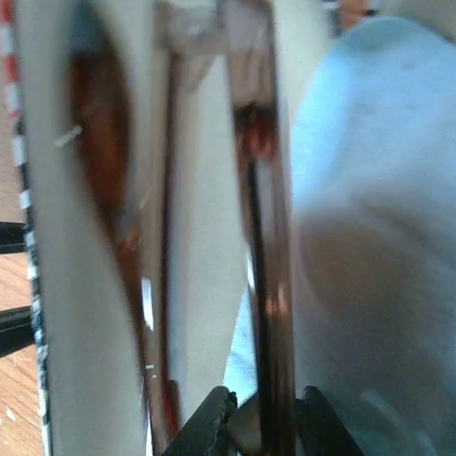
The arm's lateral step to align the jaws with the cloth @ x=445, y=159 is 33 mm to the right.
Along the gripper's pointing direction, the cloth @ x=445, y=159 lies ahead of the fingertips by 9 mm.
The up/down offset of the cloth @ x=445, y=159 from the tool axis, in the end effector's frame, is 53 mm up.
